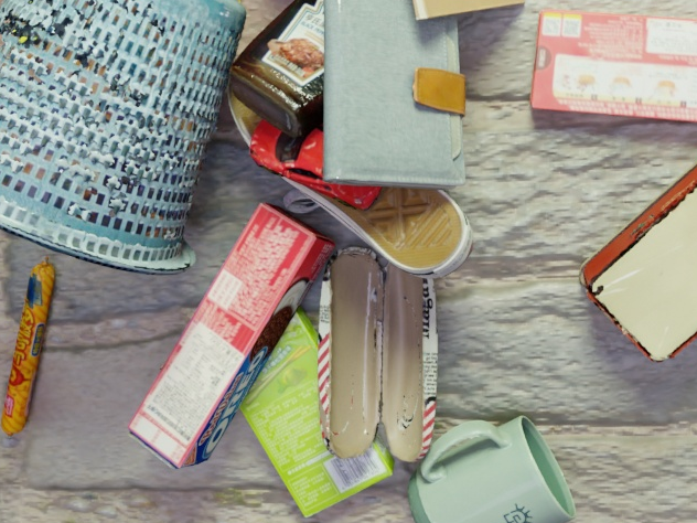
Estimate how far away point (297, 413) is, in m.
0.81
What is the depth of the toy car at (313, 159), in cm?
71.4
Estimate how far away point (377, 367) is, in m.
0.74
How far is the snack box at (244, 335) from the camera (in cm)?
78.5
